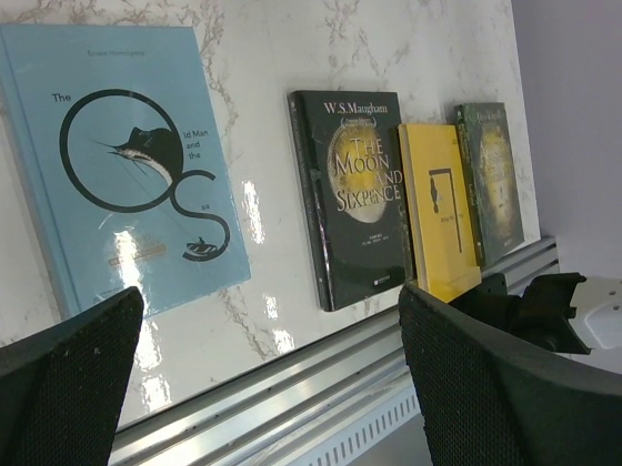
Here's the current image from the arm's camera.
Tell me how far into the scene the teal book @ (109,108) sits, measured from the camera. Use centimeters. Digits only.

31.2

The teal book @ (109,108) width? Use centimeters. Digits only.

14.9

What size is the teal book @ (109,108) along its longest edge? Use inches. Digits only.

8.4

